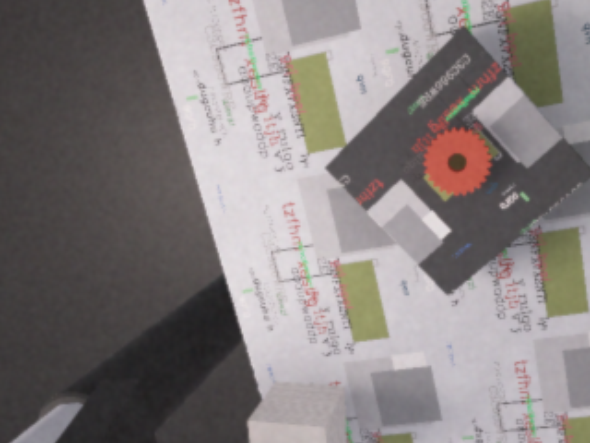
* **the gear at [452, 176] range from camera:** 34.9cm
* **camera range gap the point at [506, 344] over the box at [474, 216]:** 5.8cm
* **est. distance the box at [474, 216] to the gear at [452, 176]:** 3.3cm
